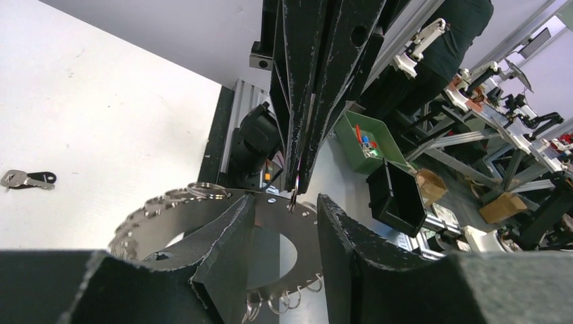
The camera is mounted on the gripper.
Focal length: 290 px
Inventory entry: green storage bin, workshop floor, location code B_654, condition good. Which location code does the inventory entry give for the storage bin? The location code given for the storage bin is B_654.
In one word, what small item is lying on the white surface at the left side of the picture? Key
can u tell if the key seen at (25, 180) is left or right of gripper Left.
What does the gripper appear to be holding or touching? A shiny metal piece with an opening
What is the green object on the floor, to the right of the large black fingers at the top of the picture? It is an open green bin with some small items inside.
